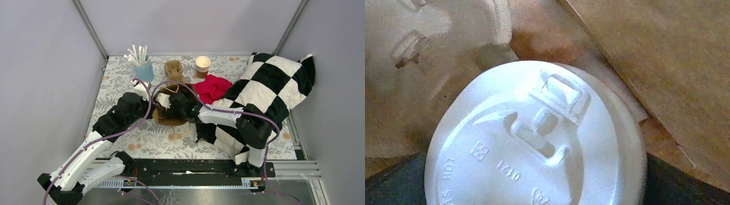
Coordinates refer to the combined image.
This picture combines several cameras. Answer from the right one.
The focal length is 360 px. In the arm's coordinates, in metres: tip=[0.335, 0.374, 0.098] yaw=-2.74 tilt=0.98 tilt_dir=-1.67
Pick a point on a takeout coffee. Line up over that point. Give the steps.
Takeout coffee: at (534, 175)
Spot straight below the gripper: (530, 160)
Gap right in the image ≈ -0.018 m
Gap up in the image ≈ 0.002 m
Image right, in the arm's axes = (cos(yaw), sin(yaw)) = (cos(-2.74), sin(-2.74)) = (-0.920, -0.391)
Image up, in the arm's axes = (-sin(yaw), cos(yaw)) = (0.391, -0.920)
Move = gap right * image right + gap up * image up = -0.018 * (-0.920, -0.391) + 0.002 * (0.391, -0.920) = (0.017, 0.005) m
Target = tip + move = (0.335, 0.374) + (0.017, 0.005) = (0.352, 0.379) m
Distance to move = sqrt(0.017^2 + 0.005^2) = 0.018 m
Lined up to begin with (within 0.02 m)? 0.018 < 0.02, so yes
